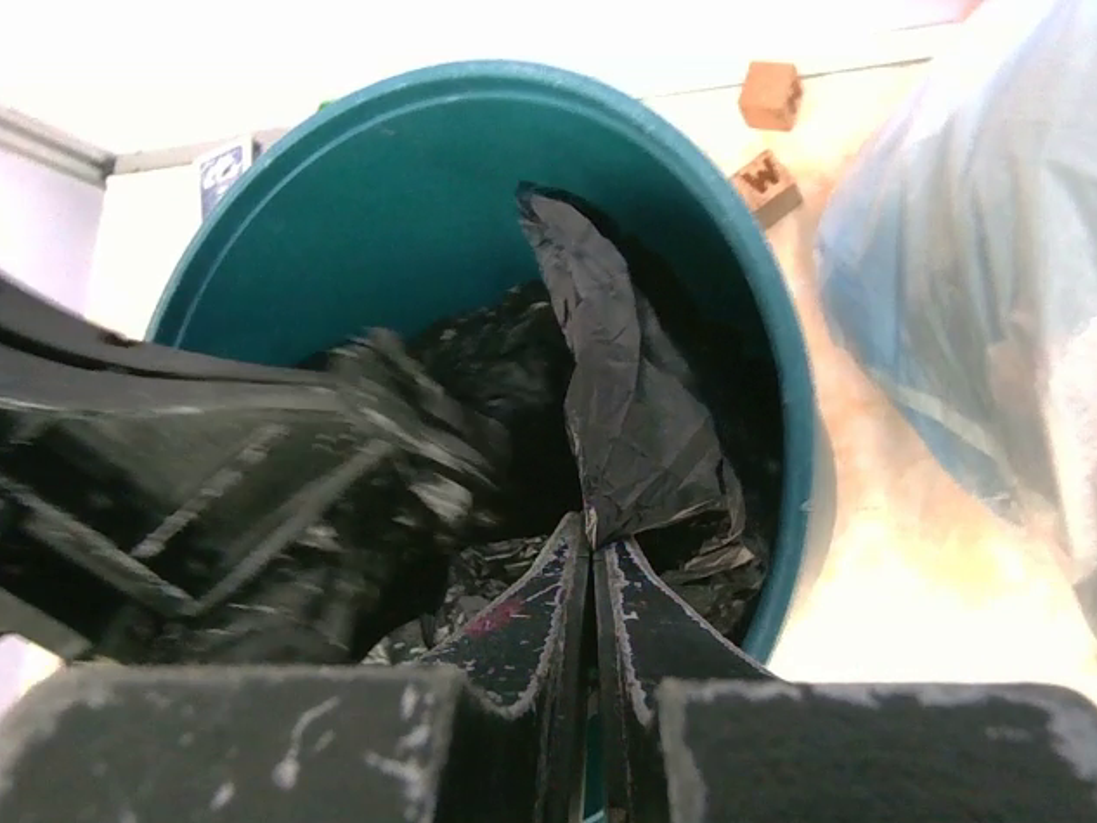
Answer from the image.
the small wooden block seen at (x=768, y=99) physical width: 4 centimetres
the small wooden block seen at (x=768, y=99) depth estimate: 46 centimetres
